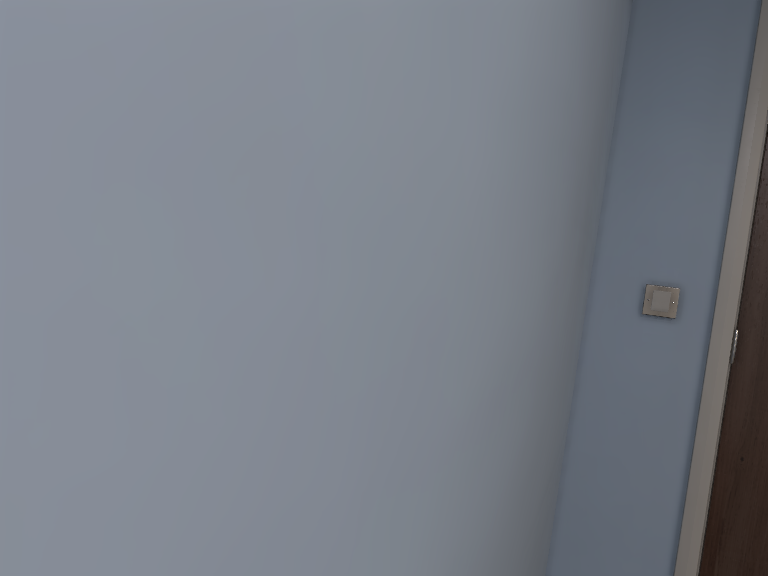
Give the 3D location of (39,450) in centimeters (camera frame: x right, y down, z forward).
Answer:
(-6.8, 3.2, 11.0)

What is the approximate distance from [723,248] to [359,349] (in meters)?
1.56

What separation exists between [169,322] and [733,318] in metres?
1.65

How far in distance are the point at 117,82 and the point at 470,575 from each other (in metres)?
0.56

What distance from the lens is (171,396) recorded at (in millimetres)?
141

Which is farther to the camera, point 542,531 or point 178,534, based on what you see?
point 542,531

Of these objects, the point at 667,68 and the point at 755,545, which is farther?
the point at 667,68

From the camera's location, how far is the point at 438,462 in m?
0.38

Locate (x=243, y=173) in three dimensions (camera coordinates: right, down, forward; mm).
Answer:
(-39, -32, 154)

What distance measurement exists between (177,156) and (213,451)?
0.269 ft

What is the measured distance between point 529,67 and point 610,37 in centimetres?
80.6

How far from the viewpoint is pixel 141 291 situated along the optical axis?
12.7cm

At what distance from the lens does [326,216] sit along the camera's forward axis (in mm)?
198

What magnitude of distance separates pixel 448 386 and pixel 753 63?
5.217 ft

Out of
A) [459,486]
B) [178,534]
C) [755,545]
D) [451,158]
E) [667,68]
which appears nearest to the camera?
[178,534]

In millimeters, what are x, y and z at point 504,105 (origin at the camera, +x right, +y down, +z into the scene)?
(88, -134, 411)

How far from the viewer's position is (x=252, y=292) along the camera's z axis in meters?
0.17

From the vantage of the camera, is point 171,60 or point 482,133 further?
point 482,133

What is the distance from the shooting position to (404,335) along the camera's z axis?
28.7 centimetres

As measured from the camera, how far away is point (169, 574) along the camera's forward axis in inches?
5.88

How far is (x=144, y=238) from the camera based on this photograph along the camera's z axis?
0.13 metres

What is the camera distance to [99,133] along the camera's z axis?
112 millimetres

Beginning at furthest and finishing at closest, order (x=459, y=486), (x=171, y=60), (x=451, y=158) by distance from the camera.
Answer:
(x=459, y=486)
(x=451, y=158)
(x=171, y=60)
